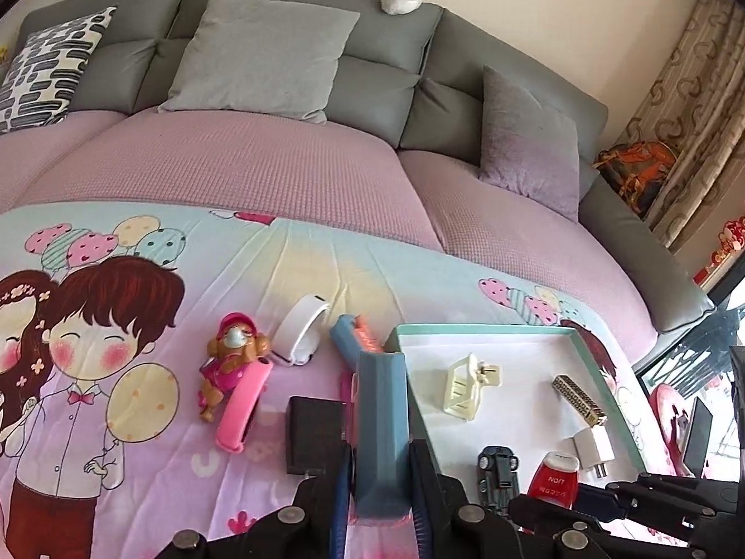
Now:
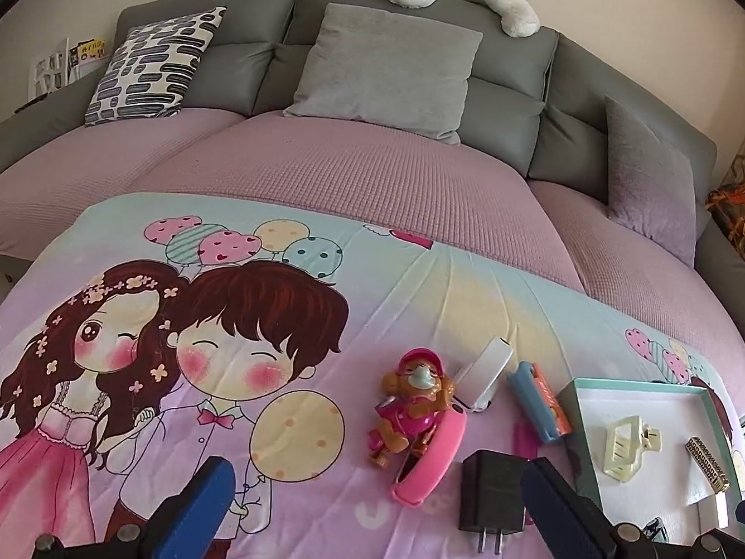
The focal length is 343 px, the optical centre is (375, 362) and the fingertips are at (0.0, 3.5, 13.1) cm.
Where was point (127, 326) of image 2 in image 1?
[13, 331]
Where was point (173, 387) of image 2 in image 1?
[49, 376]
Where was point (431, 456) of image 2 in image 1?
[234, 404]
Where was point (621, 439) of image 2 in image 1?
[460, 379]
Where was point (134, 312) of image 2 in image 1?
[17, 317]
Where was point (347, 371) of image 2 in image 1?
[182, 342]
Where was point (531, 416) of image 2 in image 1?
[350, 364]
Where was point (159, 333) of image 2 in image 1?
[36, 332]
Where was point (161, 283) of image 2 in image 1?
[37, 288]
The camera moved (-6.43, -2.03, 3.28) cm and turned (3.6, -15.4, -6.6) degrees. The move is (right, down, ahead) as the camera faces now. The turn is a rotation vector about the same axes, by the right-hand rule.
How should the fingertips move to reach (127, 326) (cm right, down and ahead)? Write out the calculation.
Match in image 1: (13, 331)
Lens distortion: too large to triangulate
Depth by eye ≈ 22.3 cm
Right of the camera ≈ -20.0 cm
Down from the camera ≈ -2.9 cm
Offset = (right, down, depth) − fingertips = (-20.0, -2.9, 22.3) − (0.0, 3.5, 13.1) = (-20.0, -6.4, 9.2) cm
Between the fingers? no
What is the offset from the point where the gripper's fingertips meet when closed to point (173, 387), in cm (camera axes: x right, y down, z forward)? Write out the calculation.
Match in image 1: (49, 376)
Lens distortion: too large to triangulate
Depth by eye ≈ 21.3 cm
Right of the camera ≈ -14.3 cm
Down from the camera ≈ 1.7 cm
Offset = (right, down, depth) − fingertips = (-14.3, 1.7, 21.3) − (0.0, 3.5, 13.1) = (-14.3, -1.8, 8.2) cm
Between the fingers? no
